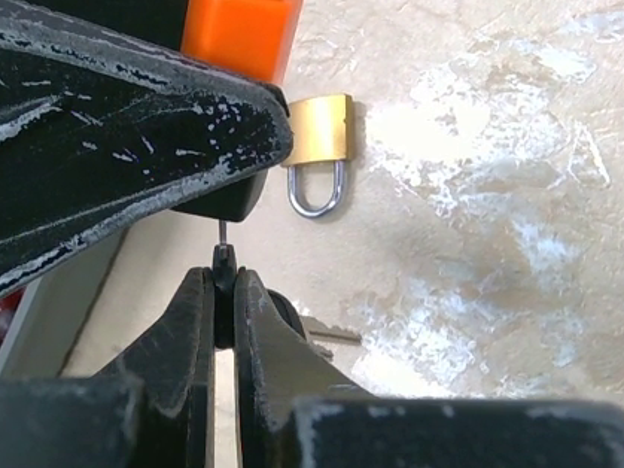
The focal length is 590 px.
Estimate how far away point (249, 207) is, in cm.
11.2
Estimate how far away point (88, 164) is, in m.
0.095
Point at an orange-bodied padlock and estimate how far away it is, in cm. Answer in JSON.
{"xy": [244, 2], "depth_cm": 8.9}
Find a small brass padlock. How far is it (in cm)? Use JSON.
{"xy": [320, 121], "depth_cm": 27.5}
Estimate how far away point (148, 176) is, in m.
0.098
